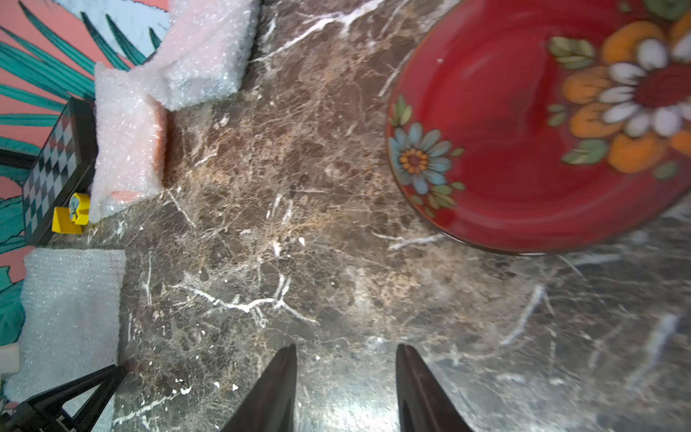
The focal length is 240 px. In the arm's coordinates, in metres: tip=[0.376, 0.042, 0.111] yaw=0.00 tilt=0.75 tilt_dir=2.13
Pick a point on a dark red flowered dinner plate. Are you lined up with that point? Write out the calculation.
Dark red flowered dinner plate: at (523, 149)
Spot straight below the gripper: (401, 314)
Error right in the image ≈ 0.082 m
Error up in the image ≈ 0.102 m
Image right, in the arm's axes = (cos(yaw), sin(yaw)) = (cos(0.00), sin(0.00)) = (1.000, 0.000)
Image up, in the arm's axes = (-sin(yaw), cos(yaw)) = (0.000, 1.000)
Move = error right × image right + error up × image up = 0.082 × (1.000, 0.000) + 0.102 × (0.000, 1.000) = (0.082, 0.102) m
Target = tip + move = (0.376, 0.042) + (0.082, 0.102) = (0.458, 0.144) m
Distance to move = √(0.082² + 0.102²) = 0.131 m
Lined up (within 0.02 m)? 0.131 ≥ 0.02, so no
